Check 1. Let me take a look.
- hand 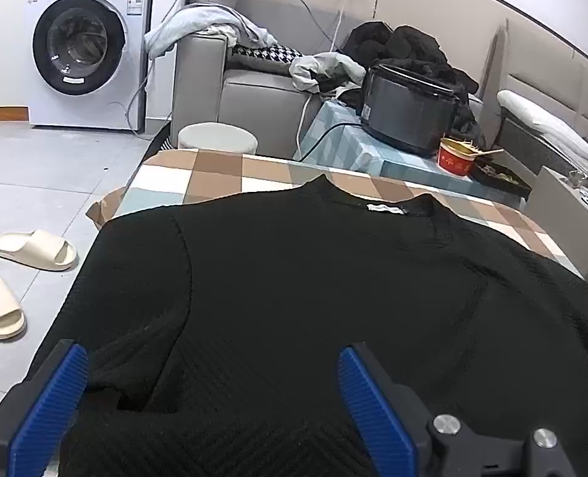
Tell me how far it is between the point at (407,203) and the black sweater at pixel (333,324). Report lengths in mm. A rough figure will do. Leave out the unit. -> 365
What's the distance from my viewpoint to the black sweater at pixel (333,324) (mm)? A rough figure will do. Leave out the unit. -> 370
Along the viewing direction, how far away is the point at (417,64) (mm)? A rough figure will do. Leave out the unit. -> 1597
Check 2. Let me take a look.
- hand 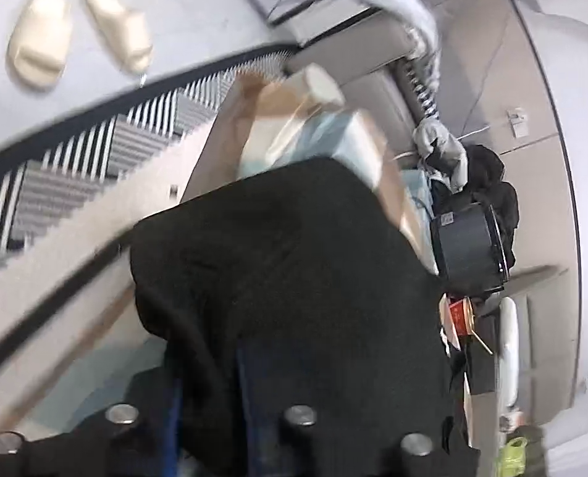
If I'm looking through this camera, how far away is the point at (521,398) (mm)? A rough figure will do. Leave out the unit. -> 2921
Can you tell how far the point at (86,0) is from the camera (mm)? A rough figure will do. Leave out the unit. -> 803
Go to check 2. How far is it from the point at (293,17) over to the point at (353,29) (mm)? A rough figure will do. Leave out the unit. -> 397
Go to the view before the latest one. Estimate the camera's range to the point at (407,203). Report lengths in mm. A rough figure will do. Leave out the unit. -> 662
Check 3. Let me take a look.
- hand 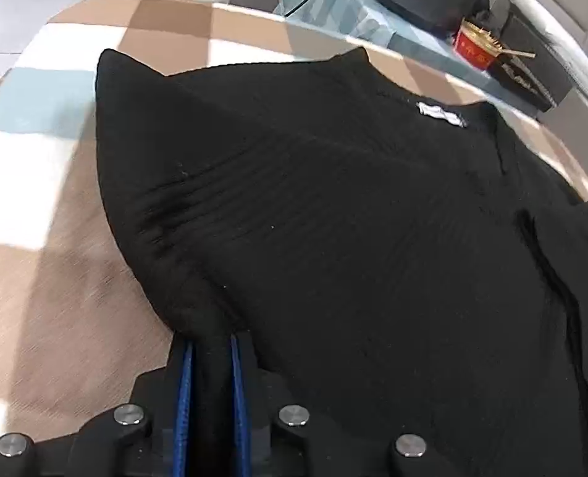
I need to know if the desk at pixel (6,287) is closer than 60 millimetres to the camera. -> No.
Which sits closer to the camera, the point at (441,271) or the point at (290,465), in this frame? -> point at (290,465)
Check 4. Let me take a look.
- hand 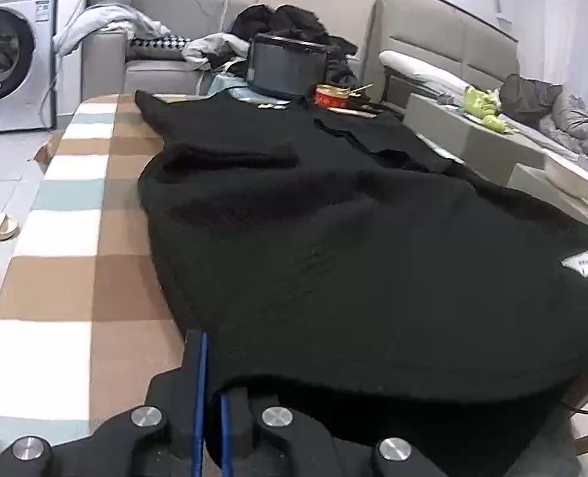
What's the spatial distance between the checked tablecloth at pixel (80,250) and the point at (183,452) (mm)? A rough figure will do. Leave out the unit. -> 242
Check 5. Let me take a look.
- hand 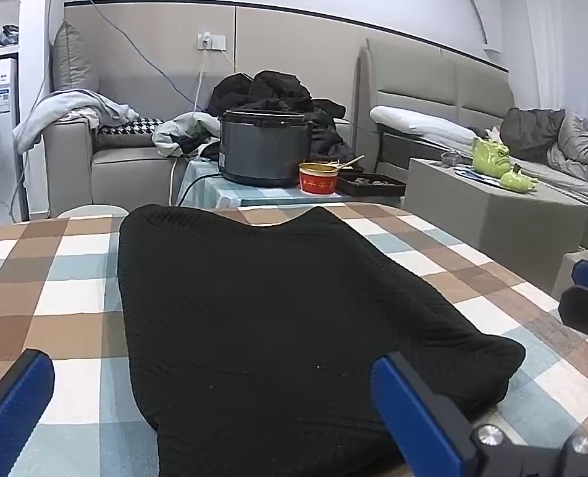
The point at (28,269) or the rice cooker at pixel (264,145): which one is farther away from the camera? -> rice cooker at pixel (264,145)
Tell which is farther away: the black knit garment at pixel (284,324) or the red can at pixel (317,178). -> red can
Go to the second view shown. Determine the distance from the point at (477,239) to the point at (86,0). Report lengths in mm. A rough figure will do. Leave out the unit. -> 1447
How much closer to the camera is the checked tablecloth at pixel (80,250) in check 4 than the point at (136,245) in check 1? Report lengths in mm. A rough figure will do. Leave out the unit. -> 133
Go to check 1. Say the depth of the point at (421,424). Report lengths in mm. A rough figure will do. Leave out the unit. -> 73
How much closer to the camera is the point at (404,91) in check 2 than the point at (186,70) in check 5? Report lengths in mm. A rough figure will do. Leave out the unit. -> 608
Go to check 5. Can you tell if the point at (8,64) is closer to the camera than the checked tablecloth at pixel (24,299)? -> No.
